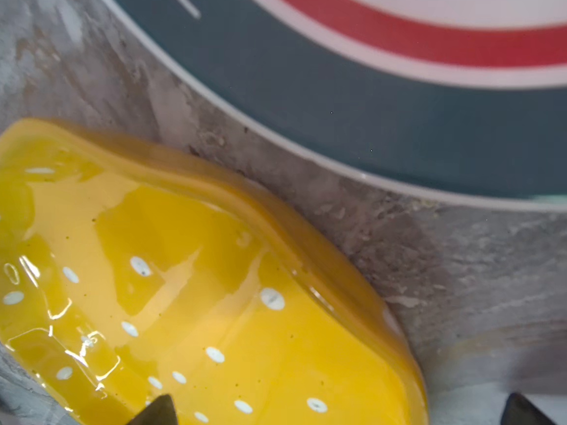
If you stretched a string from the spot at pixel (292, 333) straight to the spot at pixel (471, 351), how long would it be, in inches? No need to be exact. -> They're about 2 in apart.
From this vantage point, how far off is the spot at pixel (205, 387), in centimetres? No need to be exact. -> The depth is 15 cm.
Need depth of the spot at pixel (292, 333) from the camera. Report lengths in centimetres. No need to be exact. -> It's roughly 11 cm from the lens.
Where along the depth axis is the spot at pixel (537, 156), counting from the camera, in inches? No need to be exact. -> That's 2 in.
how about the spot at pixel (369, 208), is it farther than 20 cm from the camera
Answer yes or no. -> No
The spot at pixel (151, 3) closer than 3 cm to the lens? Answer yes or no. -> No
